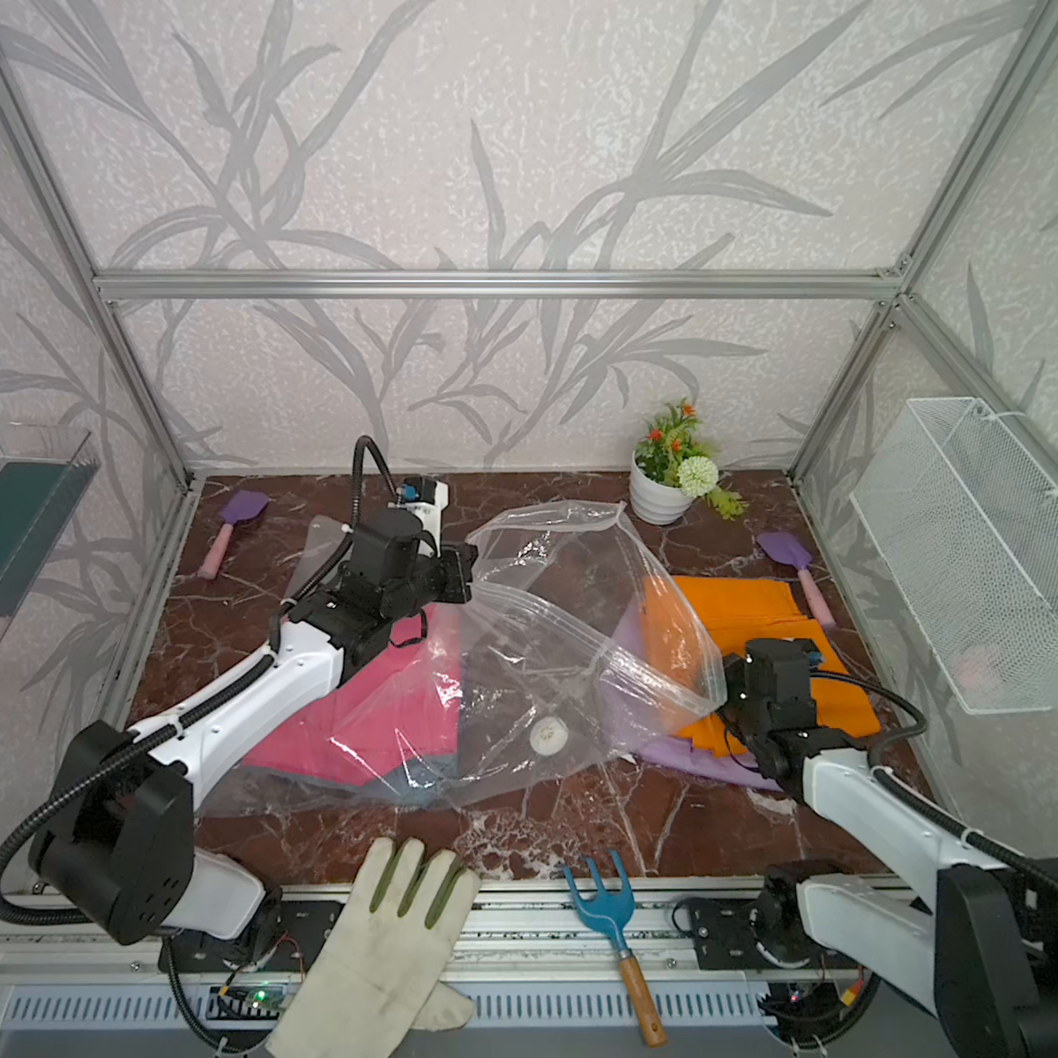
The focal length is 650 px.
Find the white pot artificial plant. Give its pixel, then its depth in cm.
(671, 468), 104.1 cm
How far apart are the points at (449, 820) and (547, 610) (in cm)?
30.4
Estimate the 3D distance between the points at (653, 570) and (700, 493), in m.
0.252
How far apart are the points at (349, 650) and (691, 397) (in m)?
0.838
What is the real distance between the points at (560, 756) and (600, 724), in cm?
14.6
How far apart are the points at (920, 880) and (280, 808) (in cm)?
69.2
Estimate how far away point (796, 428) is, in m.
1.202
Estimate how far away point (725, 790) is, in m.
0.859
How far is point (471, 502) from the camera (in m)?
1.194
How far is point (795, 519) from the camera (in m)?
1.168
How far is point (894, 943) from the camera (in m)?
0.533
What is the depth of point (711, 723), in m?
0.864
